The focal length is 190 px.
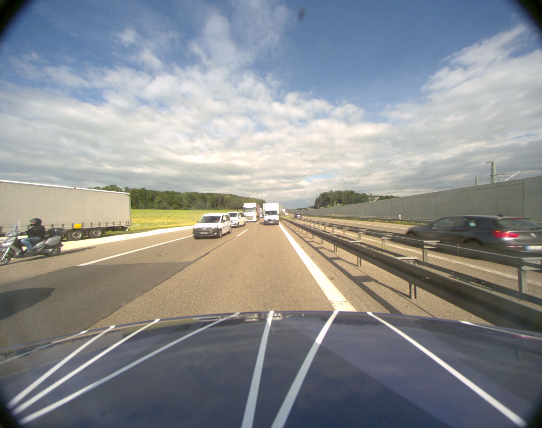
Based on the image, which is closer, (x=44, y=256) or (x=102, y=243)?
(x=44, y=256)

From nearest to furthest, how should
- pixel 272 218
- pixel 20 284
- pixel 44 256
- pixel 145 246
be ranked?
pixel 20 284 → pixel 44 256 → pixel 145 246 → pixel 272 218

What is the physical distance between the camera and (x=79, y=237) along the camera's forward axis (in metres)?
14.6

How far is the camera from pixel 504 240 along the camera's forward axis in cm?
541

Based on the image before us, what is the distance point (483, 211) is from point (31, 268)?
3711cm

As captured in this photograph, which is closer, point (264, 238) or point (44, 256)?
point (44, 256)

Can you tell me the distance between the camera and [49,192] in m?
13.0

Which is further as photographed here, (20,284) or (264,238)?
(264,238)

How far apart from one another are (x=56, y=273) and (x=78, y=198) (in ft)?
39.7

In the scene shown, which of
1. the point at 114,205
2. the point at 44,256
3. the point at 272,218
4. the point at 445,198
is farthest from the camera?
the point at 445,198

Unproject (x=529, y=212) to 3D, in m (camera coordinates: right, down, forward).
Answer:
(24.99, -0.34, 18.49)

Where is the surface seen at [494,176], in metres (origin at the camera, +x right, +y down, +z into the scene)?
(46.42, -8.36, 39.76)

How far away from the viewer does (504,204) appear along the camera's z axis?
806 inches

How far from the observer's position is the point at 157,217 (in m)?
76.1

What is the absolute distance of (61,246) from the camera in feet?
27.9

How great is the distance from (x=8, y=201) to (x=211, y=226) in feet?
38.8

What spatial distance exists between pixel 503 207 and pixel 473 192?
3599mm

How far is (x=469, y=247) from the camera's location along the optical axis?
6.23 metres

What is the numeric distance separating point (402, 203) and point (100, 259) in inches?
1682

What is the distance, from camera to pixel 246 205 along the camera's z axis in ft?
124

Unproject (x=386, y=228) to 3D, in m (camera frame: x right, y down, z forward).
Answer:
(12.29, 1.31, 20.52)

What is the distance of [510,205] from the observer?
19.9 metres

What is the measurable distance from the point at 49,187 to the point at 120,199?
4745 millimetres
